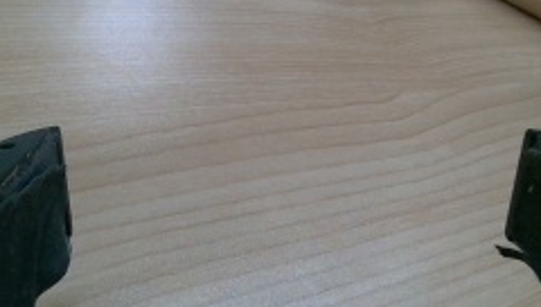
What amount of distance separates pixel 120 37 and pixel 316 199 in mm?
92

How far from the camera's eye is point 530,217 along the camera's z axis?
90mm

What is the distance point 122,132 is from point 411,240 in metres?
0.10

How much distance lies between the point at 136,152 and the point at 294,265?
56 mm

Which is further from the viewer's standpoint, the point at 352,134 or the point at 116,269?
the point at 352,134

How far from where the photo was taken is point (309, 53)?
0.21m

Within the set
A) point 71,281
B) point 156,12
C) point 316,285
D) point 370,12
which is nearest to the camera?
point 71,281

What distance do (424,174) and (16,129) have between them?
0.441ft

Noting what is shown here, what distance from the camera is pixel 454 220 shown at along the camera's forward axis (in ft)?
0.55

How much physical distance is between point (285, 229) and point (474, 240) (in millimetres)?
65

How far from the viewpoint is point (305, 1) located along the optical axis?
23.3cm

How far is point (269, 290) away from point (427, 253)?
54mm

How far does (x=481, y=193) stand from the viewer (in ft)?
0.59

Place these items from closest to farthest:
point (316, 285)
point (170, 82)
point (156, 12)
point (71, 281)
point (71, 281) → point (316, 285) → point (170, 82) → point (156, 12)

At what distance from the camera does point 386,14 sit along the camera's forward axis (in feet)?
0.81

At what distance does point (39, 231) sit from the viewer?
80mm

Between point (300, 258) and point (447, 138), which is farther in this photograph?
point (447, 138)

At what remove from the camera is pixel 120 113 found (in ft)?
0.50

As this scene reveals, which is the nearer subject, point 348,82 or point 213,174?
point 213,174

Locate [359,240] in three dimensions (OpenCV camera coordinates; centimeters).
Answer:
(2.6, 2.6, 14.8)

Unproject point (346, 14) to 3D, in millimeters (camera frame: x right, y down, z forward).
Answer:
(36, -67, 236)

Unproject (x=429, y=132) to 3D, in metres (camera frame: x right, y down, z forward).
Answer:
(0.061, -0.008, 0.194)

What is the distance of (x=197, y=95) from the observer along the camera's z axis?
0.550 feet
